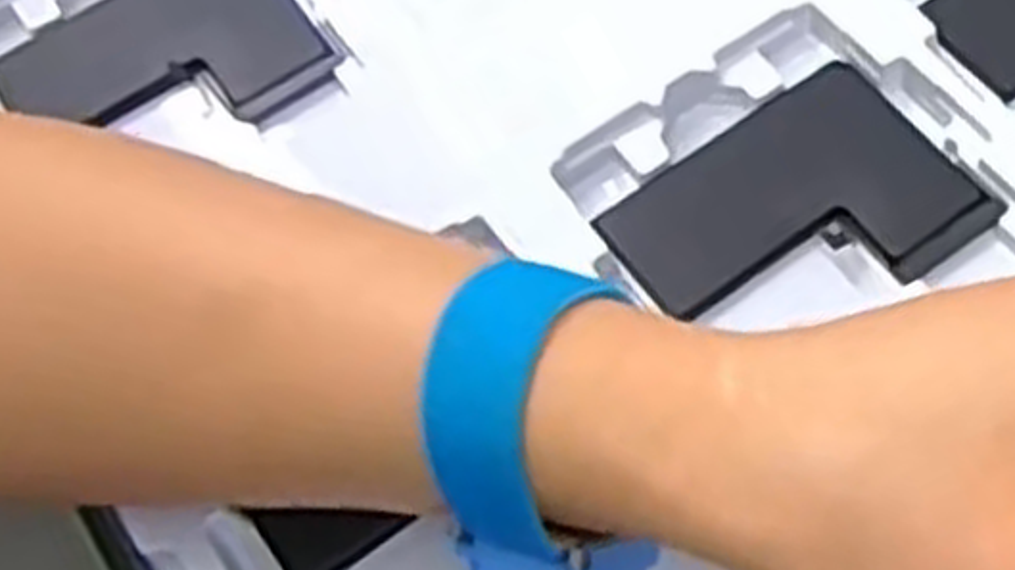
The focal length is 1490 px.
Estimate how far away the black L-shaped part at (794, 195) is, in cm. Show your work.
Edges: (664, 310), (925, 135)
True size ≈ 7.6 cm
Apparent size = √((925 − 664)² + (310 − 135)²) = 314 px
Depth = focal length × true size ÷ apparent size = 1490 × 7.6 ÷ 314 = 36.1 cm
